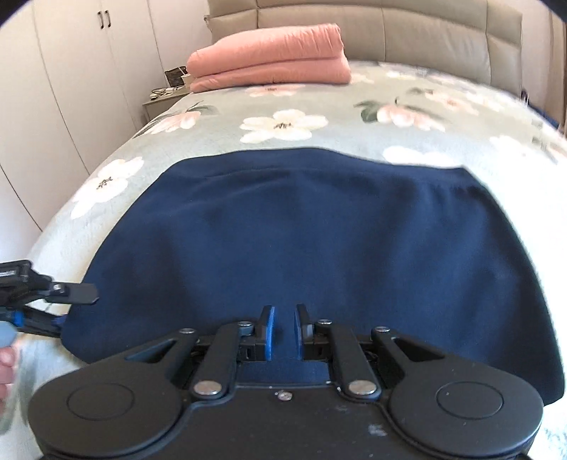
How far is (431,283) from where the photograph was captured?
198 millimetres

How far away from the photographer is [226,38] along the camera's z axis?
2.948ft

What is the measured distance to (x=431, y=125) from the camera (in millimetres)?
514

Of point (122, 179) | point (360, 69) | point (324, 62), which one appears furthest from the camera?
point (360, 69)

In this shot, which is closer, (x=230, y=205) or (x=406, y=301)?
(x=406, y=301)

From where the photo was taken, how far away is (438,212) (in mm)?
244

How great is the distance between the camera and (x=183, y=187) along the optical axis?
1.020 feet

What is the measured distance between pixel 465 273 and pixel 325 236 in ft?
0.457

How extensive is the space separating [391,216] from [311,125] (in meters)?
0.368

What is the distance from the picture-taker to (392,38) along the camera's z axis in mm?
950

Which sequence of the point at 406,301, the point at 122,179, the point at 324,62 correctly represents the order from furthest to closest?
the point at 324,62 → the point at 122,179 → the point at 406,301

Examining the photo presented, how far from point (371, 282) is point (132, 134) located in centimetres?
166.8

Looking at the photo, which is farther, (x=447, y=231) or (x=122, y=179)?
(x=122, y=179)

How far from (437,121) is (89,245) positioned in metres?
0.796

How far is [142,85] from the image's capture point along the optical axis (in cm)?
126.2

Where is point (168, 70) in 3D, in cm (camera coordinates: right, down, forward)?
(-83.3, -124.9, 140.1)

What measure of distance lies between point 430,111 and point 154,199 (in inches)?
28.40

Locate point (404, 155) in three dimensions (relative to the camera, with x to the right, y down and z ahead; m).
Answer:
(0.210, -0.164, 0.415)

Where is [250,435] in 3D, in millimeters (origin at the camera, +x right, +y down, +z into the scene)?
(-7, 37, 42)

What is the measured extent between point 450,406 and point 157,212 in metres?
0.310

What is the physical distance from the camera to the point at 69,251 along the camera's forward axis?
0.323m

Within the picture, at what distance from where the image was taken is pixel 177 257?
203mm
